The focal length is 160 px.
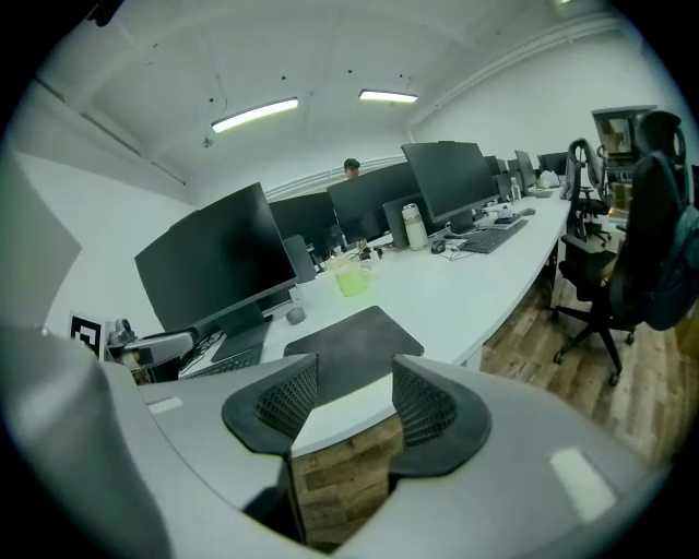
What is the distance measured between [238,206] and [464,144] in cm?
100.1

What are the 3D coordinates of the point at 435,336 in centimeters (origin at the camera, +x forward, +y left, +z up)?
(25.3, -14.4, -10.3)

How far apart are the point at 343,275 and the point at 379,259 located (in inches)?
9.77

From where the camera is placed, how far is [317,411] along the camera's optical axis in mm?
195

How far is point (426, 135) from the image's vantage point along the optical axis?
122.21 inches

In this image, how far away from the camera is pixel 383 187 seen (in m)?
0.89

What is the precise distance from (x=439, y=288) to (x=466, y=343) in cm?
18.7

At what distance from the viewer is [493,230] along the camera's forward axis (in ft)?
1.78

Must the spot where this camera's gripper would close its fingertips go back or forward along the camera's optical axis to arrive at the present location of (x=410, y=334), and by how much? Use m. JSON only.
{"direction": "forward", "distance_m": 0.176}

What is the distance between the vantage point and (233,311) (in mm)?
500

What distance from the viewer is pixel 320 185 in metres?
3.15

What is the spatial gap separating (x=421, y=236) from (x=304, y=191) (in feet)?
10.30

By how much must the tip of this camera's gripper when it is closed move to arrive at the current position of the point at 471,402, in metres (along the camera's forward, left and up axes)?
(-0.062, -0.052, 0.005)

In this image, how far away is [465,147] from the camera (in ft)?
1.90

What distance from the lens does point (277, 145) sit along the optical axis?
2.67 m

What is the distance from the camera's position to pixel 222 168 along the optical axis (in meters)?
2.46

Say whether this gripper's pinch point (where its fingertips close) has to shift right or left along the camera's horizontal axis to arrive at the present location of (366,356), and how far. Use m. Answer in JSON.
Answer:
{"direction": "right", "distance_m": 0.034}

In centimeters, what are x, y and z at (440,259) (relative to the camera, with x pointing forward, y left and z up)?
(54.3, -32.1, 6.1)

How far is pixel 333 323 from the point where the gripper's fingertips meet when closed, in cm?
31.0

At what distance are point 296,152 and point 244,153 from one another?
1.08 m

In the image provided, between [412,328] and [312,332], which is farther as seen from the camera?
[312,332]

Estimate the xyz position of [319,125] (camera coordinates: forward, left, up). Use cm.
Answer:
(278.4, 67.4, 327.8)

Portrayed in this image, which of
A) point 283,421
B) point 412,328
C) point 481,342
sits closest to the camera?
point 283,421

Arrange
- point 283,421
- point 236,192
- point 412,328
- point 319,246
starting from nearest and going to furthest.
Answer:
point 283,421 < point 412,328 < point 236,192 < point 319,246

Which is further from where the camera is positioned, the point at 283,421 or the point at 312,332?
the point at 312,332

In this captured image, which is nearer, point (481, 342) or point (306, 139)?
point (481, 342)

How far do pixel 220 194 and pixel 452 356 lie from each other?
159.54 inches
